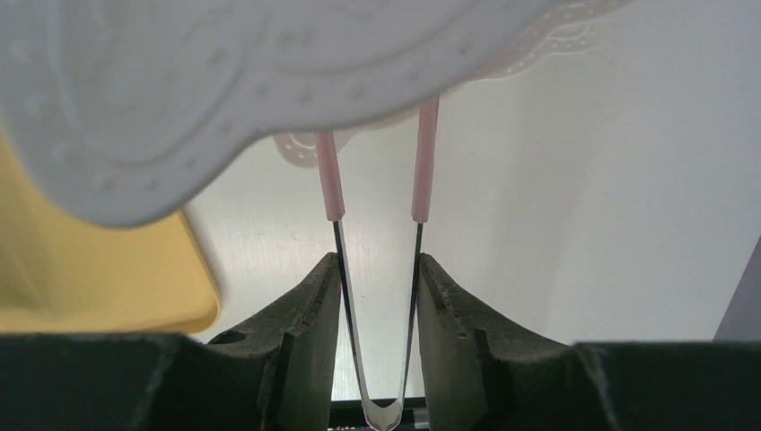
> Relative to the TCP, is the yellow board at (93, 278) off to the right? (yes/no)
No.
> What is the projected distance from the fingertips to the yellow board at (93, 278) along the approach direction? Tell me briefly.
The approach depth from the fingertips to the yellow board at (93, 278) is about 9.2 cm.
